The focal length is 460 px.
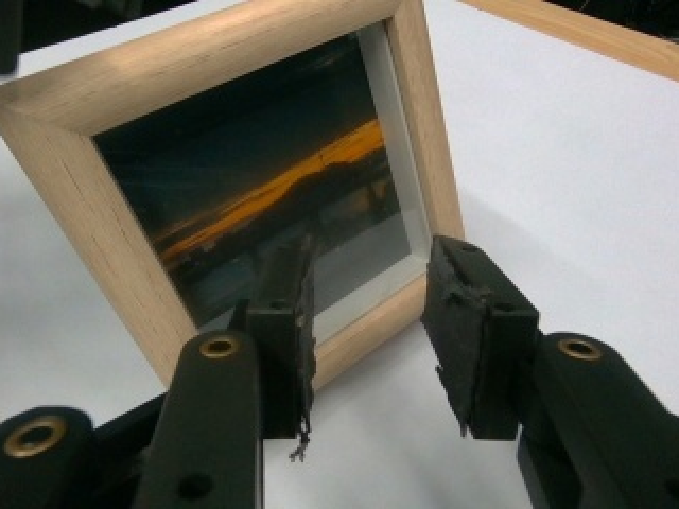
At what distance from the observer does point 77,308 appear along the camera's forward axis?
20.1 cm

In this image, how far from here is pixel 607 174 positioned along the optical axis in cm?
24.4

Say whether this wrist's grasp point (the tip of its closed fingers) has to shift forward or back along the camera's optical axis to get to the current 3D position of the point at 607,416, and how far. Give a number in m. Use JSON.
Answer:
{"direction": "back", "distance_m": 0.057}

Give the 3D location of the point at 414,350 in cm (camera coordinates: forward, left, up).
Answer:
(18.1, -2.9, -3.8)

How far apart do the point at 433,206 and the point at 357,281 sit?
0.127 feet

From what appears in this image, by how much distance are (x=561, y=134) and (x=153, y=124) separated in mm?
236

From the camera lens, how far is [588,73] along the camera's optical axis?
0.31 metres

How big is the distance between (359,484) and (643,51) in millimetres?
396

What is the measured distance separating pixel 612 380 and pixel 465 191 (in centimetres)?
18.7

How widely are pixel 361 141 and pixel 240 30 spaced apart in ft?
0.18

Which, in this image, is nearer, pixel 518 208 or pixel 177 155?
pixel 177 155

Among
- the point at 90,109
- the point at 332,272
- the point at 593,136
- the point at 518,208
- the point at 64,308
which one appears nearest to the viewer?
the point at 90,109

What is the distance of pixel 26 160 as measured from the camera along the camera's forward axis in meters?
0.10

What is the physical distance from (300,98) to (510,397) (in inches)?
3.71

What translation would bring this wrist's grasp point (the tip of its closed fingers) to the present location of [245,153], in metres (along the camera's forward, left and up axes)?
(0.011, 0.031, 0.034)

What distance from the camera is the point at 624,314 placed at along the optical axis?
18.7cm

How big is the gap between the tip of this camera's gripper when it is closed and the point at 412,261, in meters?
0.07

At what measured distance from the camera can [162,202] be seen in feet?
0.36

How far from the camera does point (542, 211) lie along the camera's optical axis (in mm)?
228

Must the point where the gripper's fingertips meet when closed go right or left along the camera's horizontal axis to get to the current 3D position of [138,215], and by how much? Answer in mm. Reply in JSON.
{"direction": "left", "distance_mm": 58}

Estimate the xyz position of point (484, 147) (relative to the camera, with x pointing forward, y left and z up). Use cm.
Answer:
(26.4, -8.3, 6.1)

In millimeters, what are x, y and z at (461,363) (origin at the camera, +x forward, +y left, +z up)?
(82, -22, -19)

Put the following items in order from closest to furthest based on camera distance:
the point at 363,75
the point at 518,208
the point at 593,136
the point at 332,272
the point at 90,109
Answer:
the point at 90,109 → the point at 363,75 → the point at 332,272 → the point at 518,208 → the point at 593,136

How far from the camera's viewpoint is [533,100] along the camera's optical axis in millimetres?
293

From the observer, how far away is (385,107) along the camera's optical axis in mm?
152

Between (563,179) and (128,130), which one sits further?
(563,179)

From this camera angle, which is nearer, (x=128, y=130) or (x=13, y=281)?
(x=128, y=130)
